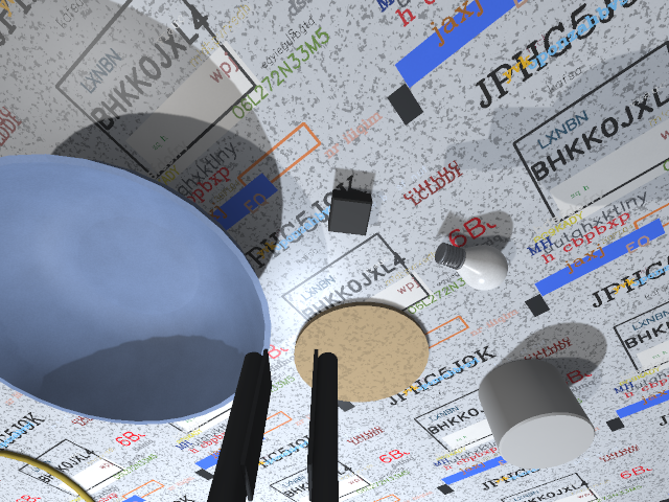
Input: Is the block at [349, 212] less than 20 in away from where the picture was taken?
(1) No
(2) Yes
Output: 2
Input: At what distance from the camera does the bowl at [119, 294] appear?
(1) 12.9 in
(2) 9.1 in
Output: 2
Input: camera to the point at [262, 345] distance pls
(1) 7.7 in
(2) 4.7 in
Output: 1
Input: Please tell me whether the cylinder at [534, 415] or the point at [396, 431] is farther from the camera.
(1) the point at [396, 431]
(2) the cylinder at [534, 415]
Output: 1
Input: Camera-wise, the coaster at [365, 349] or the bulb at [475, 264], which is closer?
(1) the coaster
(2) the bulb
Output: 2
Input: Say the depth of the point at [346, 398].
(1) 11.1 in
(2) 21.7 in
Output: 1
